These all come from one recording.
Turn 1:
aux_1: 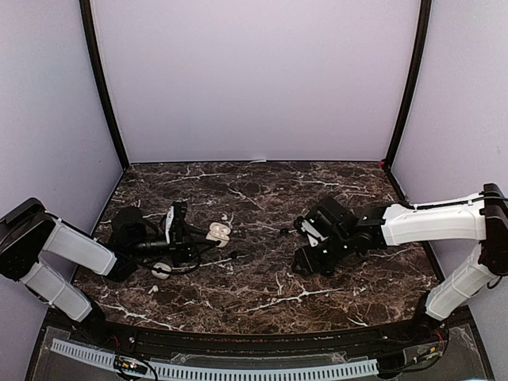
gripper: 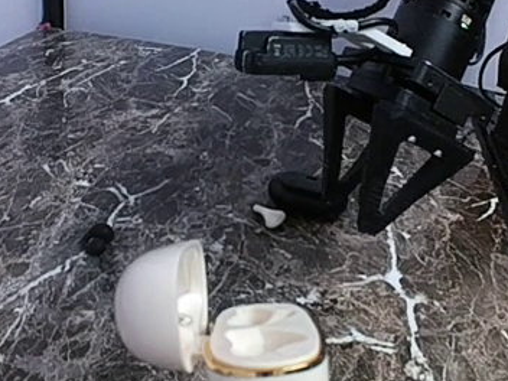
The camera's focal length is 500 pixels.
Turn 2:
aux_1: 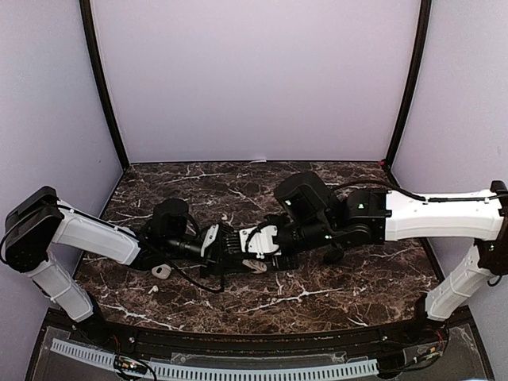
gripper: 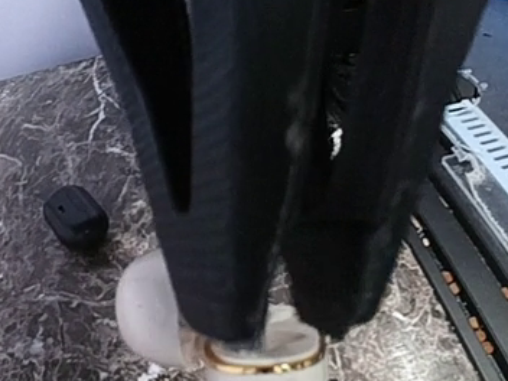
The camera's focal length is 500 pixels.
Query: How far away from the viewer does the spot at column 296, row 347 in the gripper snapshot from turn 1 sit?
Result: 82 mm
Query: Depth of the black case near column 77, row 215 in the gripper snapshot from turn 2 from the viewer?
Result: 338 mm
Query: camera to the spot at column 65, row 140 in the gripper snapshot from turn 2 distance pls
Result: 455 mm
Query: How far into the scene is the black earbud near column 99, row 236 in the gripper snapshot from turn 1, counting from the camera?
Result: 346 mm
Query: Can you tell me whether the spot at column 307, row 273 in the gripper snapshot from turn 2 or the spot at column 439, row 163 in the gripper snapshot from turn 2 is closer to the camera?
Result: The spot at column 307, row 273 in the gripper snapshot from turn 2
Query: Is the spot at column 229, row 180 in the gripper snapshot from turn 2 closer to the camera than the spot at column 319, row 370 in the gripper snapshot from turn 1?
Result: Yes
